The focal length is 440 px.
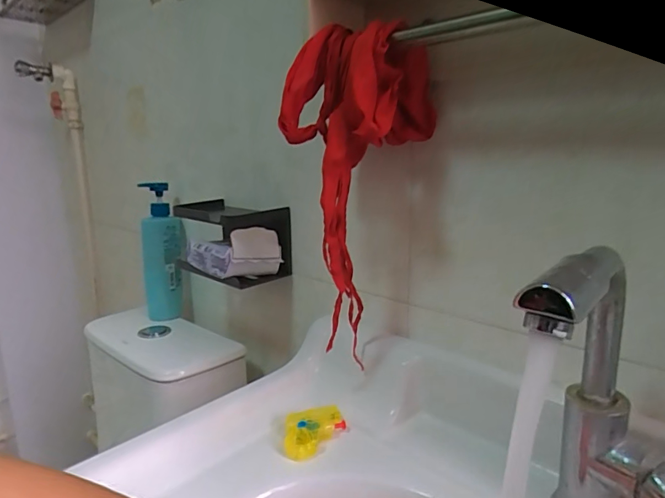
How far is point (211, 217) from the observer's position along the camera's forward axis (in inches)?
26.12

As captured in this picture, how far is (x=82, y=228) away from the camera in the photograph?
134.9cm

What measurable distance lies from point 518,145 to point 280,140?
1.559 ft

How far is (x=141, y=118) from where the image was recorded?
103.3cm

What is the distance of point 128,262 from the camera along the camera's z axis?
1280mm

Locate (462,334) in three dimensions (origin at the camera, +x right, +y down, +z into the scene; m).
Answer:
(0.149, 0.098, 0.506)

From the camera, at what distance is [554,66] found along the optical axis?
0.378 metres

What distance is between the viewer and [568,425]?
359mm

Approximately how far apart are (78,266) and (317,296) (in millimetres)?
1057

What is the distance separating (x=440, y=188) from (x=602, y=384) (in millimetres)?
259

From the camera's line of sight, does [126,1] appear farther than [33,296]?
No

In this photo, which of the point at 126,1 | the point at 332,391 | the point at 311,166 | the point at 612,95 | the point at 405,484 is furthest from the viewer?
the point at 126,1

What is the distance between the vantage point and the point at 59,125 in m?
1.339

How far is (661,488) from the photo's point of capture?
30.8 cm

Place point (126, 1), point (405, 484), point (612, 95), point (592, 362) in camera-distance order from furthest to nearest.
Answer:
point (126, 1) → point (405, 484) → point (612, 95) → point (592, 362)

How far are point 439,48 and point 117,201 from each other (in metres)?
1.059

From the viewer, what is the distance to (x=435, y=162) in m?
0.508

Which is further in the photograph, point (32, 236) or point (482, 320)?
point (32, 236)

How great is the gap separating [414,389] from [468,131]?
11.67 inches

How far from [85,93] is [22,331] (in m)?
0.851

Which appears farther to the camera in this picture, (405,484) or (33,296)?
(33,296)

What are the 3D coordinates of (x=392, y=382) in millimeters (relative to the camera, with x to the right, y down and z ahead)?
(71, 160, 526)

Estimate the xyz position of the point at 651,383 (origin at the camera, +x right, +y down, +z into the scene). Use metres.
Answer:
(0.280, 0.118, 0.387)
